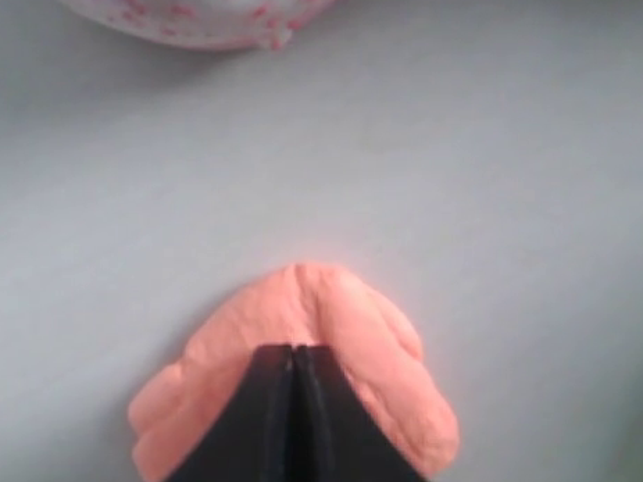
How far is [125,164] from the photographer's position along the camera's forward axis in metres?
0.13

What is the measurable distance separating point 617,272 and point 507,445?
0.04 meters

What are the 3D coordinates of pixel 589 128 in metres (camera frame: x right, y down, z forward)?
(0.049, -0.021, 0.128)

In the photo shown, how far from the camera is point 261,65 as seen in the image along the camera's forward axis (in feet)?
0.41

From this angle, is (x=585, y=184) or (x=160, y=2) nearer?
(x=160, y=2)

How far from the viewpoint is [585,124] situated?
0.13m

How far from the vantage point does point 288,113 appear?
12.5 centimetres

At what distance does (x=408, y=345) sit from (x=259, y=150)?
0.04 metres

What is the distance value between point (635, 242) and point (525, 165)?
2.5 cm

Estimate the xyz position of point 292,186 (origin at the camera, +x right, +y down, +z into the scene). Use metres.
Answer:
(-0.005, -0.010, 0.127)

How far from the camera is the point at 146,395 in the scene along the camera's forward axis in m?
0.13

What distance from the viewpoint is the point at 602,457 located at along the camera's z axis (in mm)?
138

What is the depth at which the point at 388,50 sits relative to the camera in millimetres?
124

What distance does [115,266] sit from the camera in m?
0.13

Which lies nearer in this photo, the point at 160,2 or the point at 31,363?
the point at 160,2

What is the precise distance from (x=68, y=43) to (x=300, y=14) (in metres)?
0.05

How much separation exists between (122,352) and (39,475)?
30mm

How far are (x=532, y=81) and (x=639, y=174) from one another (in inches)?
1.04

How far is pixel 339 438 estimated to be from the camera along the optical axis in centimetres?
8.6

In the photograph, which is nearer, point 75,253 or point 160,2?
point 160,2

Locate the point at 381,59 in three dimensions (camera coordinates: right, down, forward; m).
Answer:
(0.011, -0.033, 0.124)
